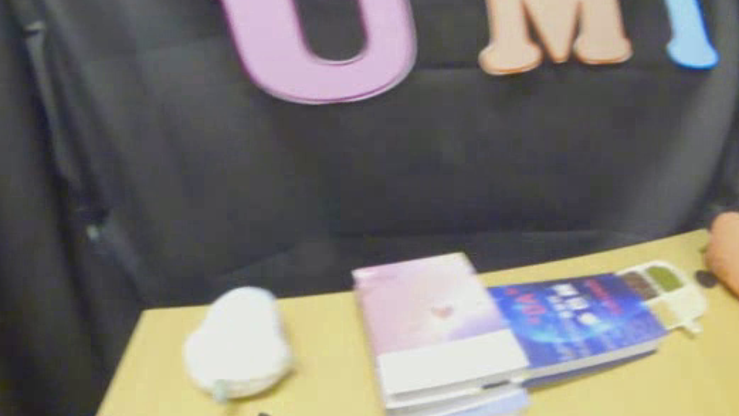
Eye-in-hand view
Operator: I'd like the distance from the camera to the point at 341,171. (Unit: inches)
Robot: 31.6
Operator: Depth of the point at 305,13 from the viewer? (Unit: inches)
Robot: 25.9
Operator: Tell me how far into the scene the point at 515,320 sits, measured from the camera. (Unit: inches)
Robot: 22.4
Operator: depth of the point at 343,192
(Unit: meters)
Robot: 0.824
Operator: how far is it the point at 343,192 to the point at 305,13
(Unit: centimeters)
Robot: 35.3
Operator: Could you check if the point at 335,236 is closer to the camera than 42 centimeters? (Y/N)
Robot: N
